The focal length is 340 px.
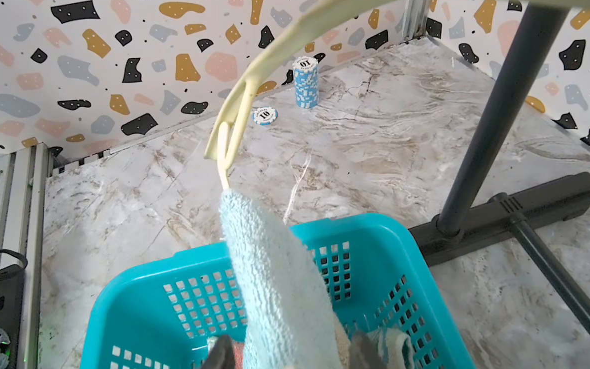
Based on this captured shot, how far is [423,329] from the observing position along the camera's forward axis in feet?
0.86

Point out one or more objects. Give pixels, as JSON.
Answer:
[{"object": "light-blue towel", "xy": [275, 287]}]

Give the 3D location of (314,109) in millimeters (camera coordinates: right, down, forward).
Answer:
(32, -115, 545)

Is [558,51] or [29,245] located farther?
[558,51]

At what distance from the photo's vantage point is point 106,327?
0.26 meters

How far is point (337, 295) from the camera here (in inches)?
13.69

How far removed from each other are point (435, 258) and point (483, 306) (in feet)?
0.20

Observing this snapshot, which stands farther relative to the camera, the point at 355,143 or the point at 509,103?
the point at 355,143

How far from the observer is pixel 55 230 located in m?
0.44

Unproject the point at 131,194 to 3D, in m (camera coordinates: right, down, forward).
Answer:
(-0.227, 0.011, 0.466)

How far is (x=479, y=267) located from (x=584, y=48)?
327 millimetres

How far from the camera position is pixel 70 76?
492mm

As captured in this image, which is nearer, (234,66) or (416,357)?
(416,357)

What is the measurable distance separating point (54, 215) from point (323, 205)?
0.36 meters

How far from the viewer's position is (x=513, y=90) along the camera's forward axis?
8.87 inches

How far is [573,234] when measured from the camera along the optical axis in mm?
390

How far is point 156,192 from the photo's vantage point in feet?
1.52

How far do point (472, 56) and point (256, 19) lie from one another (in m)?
0.40
